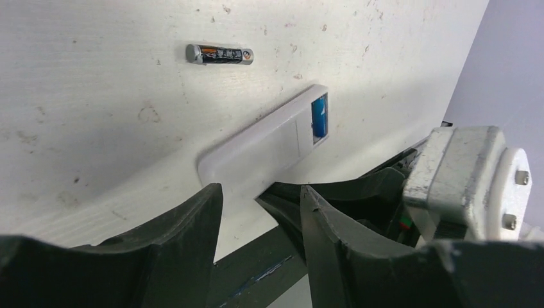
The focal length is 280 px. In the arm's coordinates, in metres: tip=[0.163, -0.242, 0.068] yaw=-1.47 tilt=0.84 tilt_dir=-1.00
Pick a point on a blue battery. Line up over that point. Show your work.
Blue battery: pixel (320, 110)
Spot straight below the gripper: (200, 149)
Error right in the image ≈ 0.107 m
Error up in the image ≈ 0.003 m
Image right, in the arm's axes = (cos(yaw), sin(yaw)) = (cos(-1.47), sin(-1.47)) = (0.101, -0.995)
Image up, in the arm's axes = (-sin(yaw), cos(yaw)) = (0.995, 0.101)
Move = error right · image right + error up · image up = 0.107 · (0.101, -0.995) + 0.003 · (0.995, 0.101) = (0.014, -0.106) m
Target = tip + move = (0.163, -0.242) + (0.014, -0.106) = (0.177, -0.348) m
Length of the move = √(0.014² + (-0.106)²) = 0.107 m
Already lined up (within 0.02 m)? 0.107 ≥ 0.02, so no
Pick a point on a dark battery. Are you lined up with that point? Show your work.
Dark battery: pixel (203, 54)
Spot straight below the gripper: (200, 149)
Error right in the image ≈ 0.004 m
Error up in the image ≈ 0.061 m
Image right, in the arm's axes = (cos(yaw), sin(yaw)) = (cos(-1.47), sin(-1.47)) = (0.101, -0.995)
Image up, in the arm's axes = (-sin(yaw), cos(yaw)) = (0.995, 0.101)
Move = error right · image right + error up · image up = 0.004 · (0.101, -0.995) + 0.061 · (0.995, 0.101) = (0.061, 0.002) m
Target = tip + move = (0.163, -0.242) + (0.061, 0.002) = (0.224, -0.240) m
Length of the move = √(0.061² + 0.002²) = 0.061 m
Lined up (within 0.02 m)? 0.061 ≥ 0.02, so no
